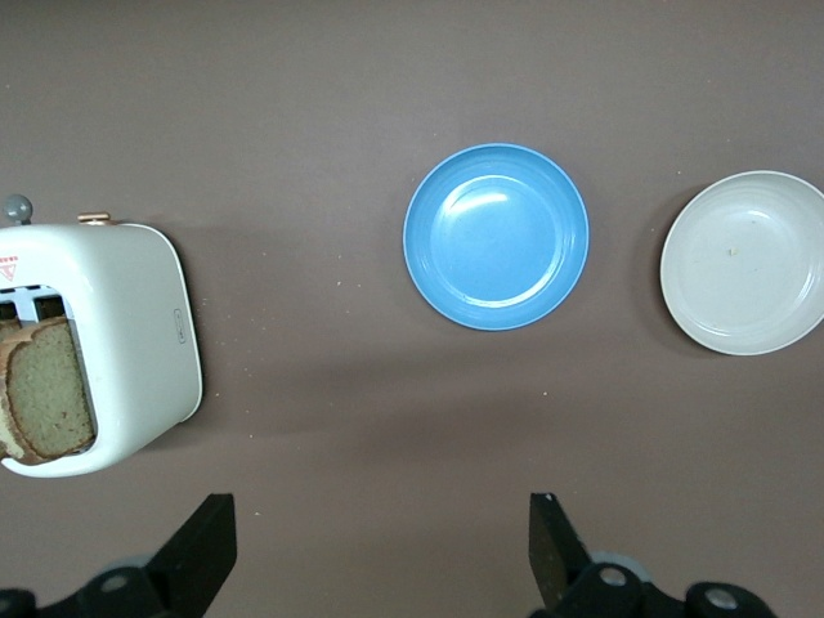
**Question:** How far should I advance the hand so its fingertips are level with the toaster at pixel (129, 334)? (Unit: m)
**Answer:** 0.284 metres from the fingertips.

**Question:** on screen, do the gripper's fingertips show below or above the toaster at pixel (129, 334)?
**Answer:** The gripper's fingertips appear below the toaster at pixel (129, 334) in the frame.

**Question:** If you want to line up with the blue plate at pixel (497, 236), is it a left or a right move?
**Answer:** Right!

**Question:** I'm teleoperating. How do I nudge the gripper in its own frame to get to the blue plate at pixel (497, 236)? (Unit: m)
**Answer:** Shift 0.099 metres to the right, 0.114 metres up and 0.398 metres forward.

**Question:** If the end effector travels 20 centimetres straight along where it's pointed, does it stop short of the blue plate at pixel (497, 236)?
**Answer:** Yes

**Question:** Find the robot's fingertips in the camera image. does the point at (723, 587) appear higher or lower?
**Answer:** The point at (723, 587) is lower in the camera image.

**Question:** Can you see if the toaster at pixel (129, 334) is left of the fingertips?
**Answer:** Yes

